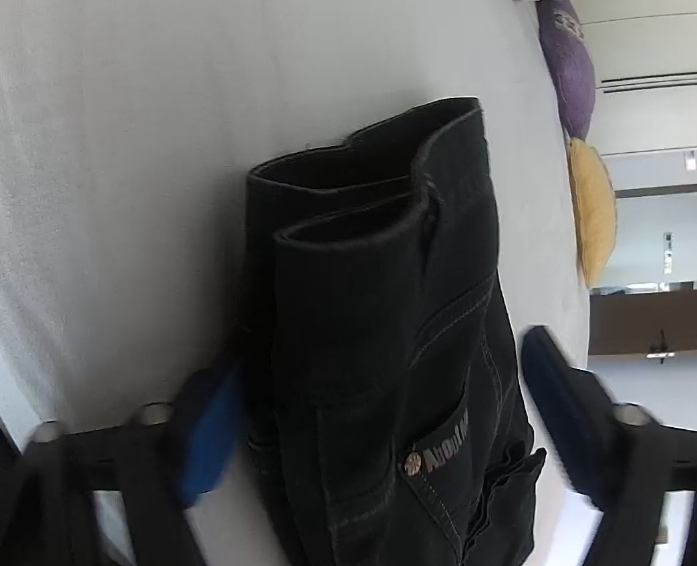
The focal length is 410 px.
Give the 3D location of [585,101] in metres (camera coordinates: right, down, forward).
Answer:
(0.605, -0.457, 0.869)

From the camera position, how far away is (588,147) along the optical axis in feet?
3.265

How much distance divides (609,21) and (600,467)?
2.617m

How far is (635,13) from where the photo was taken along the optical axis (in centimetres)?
156.3

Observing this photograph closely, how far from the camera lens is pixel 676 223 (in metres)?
2.910

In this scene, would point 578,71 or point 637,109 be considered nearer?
point 578,71

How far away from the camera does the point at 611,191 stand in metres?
1.059

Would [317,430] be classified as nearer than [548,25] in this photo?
Yes

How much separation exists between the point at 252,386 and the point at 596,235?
1.184 m

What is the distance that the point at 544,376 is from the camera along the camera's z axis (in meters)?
0.089

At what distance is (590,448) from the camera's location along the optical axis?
6.6 cm

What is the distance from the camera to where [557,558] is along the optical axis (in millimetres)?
1324

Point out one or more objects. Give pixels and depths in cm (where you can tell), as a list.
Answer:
- purple pillow (574, 67): 78.2 cm
- white bed (140, 61)
- yellow pillow (594, 207): 101.1 cm

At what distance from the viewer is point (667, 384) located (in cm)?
191.2

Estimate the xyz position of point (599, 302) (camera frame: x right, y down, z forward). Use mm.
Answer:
(1894, 203, 2779)

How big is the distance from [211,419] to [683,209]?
13.510 feet

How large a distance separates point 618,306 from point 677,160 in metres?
1.183

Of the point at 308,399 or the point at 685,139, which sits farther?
the point at 685,139
